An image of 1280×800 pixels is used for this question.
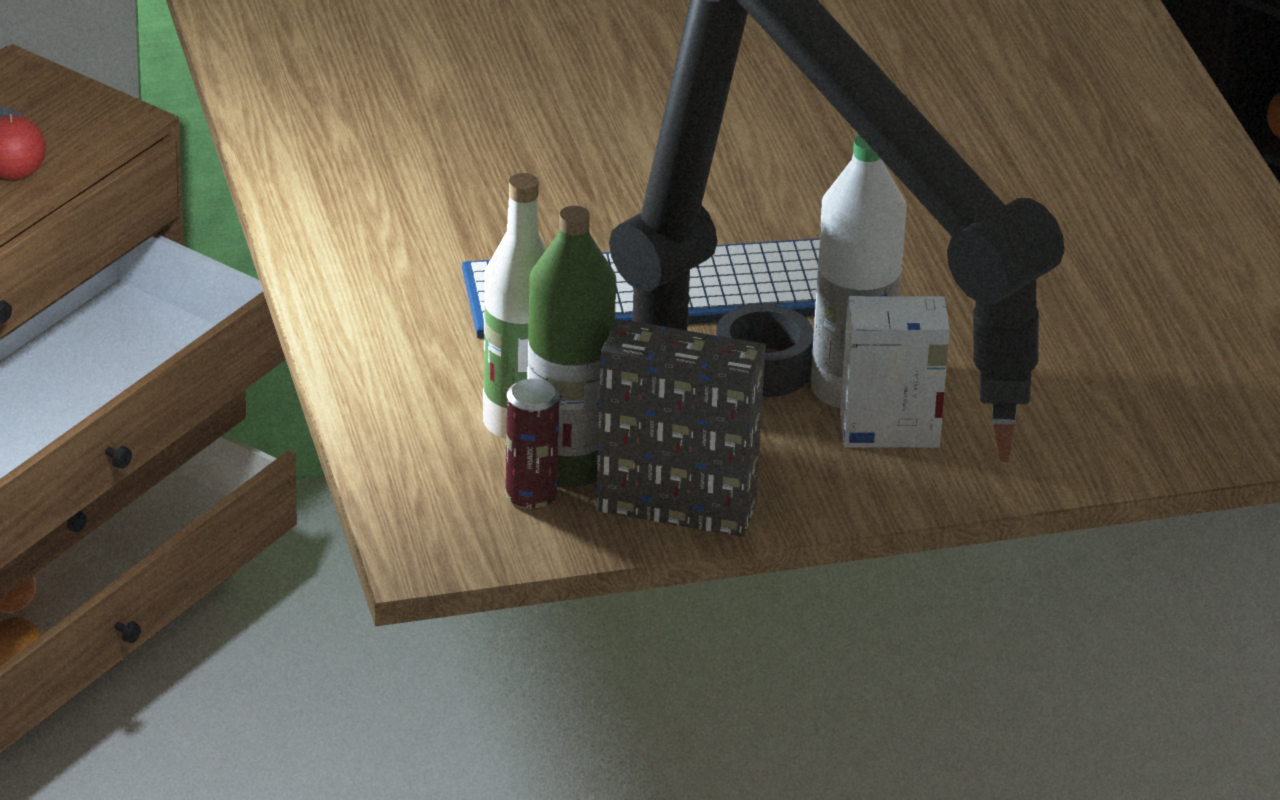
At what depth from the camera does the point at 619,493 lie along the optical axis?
4883 millimetres

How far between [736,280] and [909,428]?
331 millimetres

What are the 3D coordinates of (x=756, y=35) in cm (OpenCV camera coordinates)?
(13.8, -43.2, 565.8)

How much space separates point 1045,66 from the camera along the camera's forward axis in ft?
18.442

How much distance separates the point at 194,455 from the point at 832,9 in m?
0.993

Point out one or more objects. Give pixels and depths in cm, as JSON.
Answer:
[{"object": "box", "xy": [894, 371], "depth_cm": 494.8}]

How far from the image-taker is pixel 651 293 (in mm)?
4955

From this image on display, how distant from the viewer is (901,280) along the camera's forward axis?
525.6 cm

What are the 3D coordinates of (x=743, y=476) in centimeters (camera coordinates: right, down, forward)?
(10.5, 7.7, 483.1)

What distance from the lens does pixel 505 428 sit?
16.379ft

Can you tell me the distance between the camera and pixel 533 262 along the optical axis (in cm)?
488.3

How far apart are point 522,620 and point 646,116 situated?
0.931 m

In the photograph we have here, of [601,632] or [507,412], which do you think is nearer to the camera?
[507,412]

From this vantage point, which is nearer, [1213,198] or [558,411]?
[558,411]

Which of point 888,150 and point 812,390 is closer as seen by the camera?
point 888,150

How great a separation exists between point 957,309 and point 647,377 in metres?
0.550

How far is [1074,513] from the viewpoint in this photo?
16.190 ft

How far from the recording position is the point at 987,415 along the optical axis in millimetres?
5059
